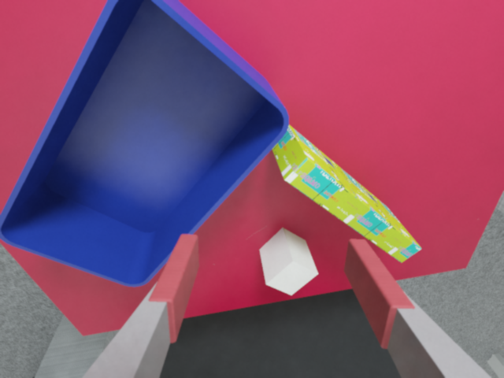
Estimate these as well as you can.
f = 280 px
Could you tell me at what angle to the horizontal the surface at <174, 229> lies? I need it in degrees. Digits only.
90

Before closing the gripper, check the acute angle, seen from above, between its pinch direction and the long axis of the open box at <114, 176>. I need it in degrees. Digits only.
51

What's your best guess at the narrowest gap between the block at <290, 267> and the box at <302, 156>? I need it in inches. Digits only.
2.6

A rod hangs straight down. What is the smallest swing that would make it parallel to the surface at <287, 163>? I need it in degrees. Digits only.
0

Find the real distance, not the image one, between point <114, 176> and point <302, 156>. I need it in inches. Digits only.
6.5

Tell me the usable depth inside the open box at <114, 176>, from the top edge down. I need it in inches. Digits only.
2.5

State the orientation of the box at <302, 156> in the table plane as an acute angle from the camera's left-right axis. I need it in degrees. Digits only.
40

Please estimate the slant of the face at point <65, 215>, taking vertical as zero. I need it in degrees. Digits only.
0

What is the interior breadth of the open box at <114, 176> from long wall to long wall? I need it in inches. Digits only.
4.2

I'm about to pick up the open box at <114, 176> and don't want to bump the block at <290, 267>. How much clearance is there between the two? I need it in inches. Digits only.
4.2

